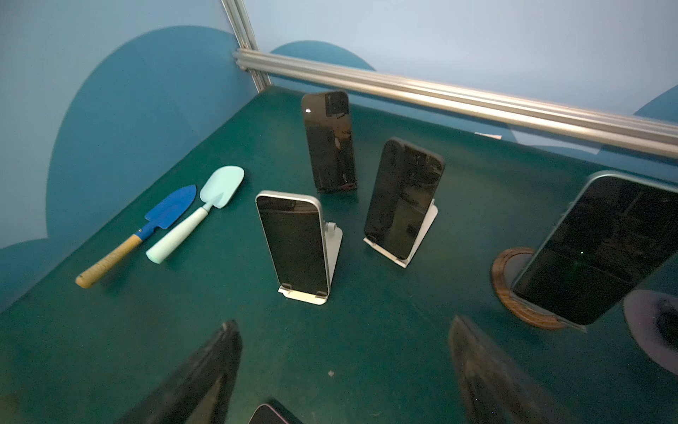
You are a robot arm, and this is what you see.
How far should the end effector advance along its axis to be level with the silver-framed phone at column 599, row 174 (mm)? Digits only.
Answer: 109
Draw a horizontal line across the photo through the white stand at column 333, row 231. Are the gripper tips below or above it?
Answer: below
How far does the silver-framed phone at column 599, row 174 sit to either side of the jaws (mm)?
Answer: 204 right
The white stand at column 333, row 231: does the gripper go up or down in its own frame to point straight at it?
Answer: down
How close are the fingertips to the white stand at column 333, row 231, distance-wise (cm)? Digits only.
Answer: 26.9
